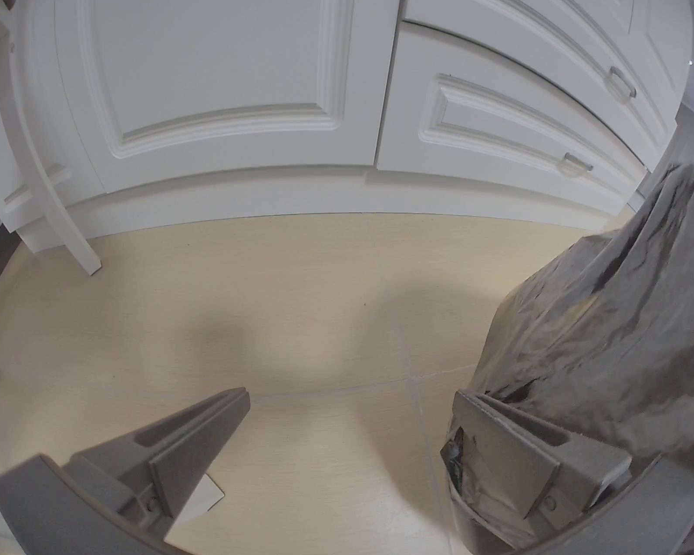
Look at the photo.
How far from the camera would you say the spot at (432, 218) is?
The distance from the camera to the spot at (432, 218) is 37.1 cm.
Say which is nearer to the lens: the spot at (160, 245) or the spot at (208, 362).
Weighing the spot at (160, 245) against the spot at (208, 362) for camera distance, the nearer is the spot at (208, 362).
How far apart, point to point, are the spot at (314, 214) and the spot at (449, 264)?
Measured in 3D, the distance from the spot at (314, 214) to the spot at (449, 264) is 21.7 cm.
